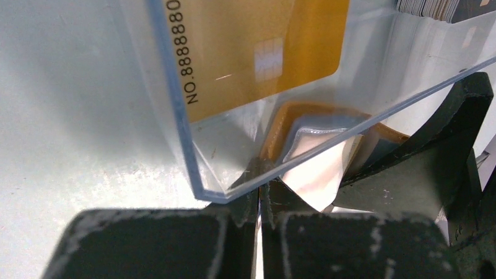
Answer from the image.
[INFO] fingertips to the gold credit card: 10cm
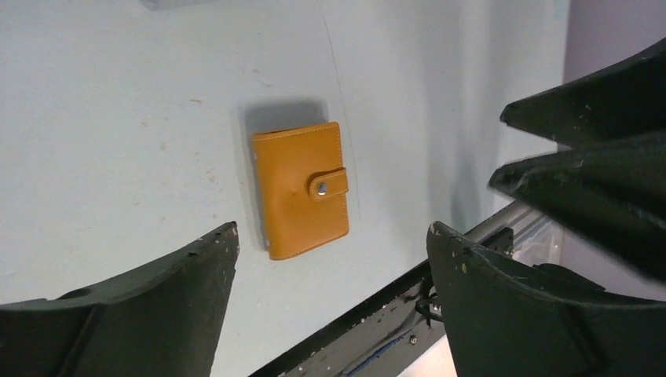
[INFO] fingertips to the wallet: 13cm
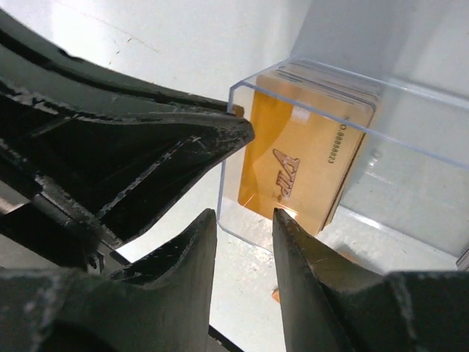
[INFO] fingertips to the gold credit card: 4cm
